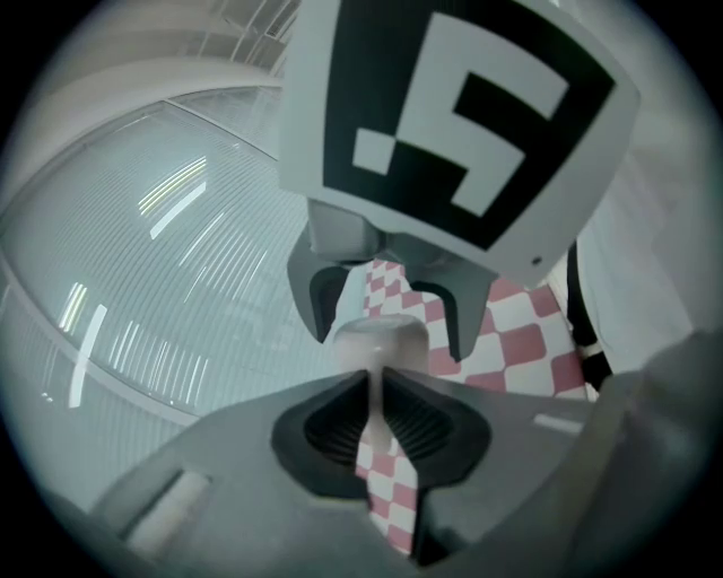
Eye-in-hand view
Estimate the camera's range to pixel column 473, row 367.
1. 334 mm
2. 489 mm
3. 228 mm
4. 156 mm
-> 1.
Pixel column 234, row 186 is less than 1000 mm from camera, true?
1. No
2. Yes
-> 2.
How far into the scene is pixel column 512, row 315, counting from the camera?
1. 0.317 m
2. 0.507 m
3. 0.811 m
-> 1.
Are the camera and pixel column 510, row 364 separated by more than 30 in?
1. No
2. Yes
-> 1.
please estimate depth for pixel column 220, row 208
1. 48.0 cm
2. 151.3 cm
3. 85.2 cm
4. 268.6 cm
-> 1.
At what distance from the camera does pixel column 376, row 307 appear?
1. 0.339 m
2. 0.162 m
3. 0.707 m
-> 3.
